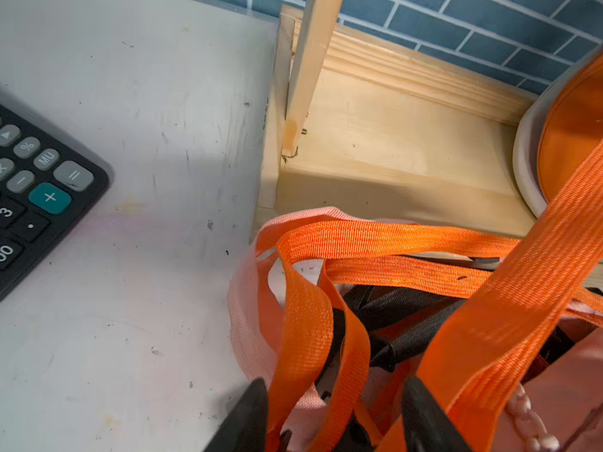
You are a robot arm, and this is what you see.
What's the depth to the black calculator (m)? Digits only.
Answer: 0.203
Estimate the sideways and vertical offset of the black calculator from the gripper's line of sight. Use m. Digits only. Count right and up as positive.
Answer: -0.224, 0.015
